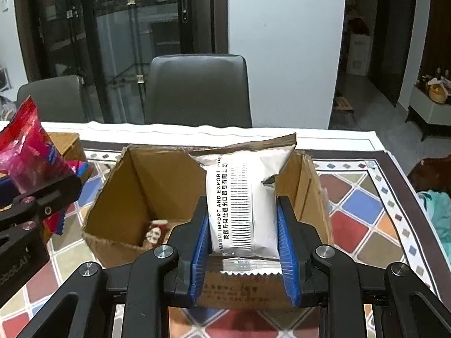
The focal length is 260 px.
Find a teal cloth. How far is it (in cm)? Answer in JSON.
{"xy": [436, 201], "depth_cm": 55.9}
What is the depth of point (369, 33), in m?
2.958
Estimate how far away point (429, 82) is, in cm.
175.7
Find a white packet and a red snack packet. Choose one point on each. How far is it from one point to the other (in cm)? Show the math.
White packet: pixel (240, 201), depth ≈ 9.7 cm
Red snack packet: pixel (24, 153), depth ≈ 10.9 cm
Difference across the image ≈ 12.8 cm
Depth difference = 10.9 − 9.7 = 1.2 cm
Total distance = √(difference across the image² + depth difference²) = √(12.8² + 1.2²) = 12.9 cm
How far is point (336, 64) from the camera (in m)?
1.281
